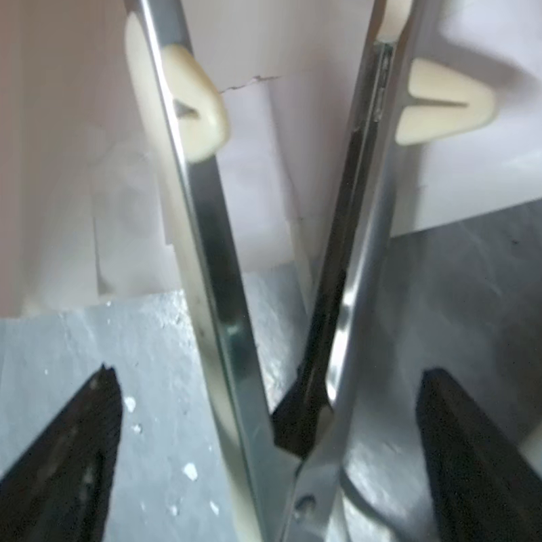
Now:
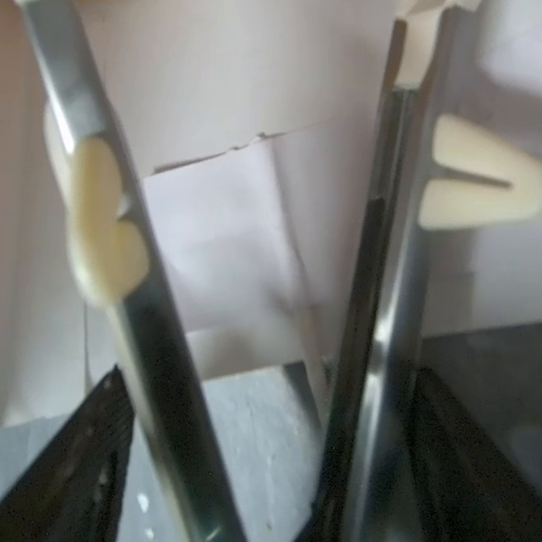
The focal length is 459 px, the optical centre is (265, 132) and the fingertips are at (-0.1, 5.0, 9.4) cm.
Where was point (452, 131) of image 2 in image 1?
[424, 70]
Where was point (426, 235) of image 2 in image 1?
[399, 149]
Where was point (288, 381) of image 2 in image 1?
[279, 281]
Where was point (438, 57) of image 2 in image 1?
[413, 16]
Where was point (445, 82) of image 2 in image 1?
[417, 36]
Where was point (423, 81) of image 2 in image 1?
[400, 35]
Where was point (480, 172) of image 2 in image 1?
[443, 98]
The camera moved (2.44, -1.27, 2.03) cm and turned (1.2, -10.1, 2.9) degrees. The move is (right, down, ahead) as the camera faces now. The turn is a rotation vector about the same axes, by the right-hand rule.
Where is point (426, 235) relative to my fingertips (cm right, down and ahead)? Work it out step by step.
In image 1: (399, 149)
Lens distortion: small
Corrected for the turn = (399, 149) rotated by (-1.2, 10.1, -2.9) degrees = (494, 151)
Shift in y = 151 - 235 = -84 px
Pixels from centre = 151 - 132 = 19 px
Depth = (focal length · move down - pixels from centre · move ahead) / shift = (459 · (-1.27) - 19 · 2.03) / (-84) = (-582.93 - 38.57) / (-84) = -621.5 / (-84) = 7.4 cm
Right of the camera = (x - centre x) · depth / focal length = (426 - 265) · 7.4 / 459 = 2.6 cm
Down from the camera = (y - centre y) · depth / focal length = (235 - 132) · 7.4 / 459 = 1.7 cm
From the fingertips = (right, down, depth) - fingertips = (2.6, 1.7, 7.4) - (-0.1, 5.0, 9.4) = (2.7, -3.3, -2.0) cm
Between the fingers? no
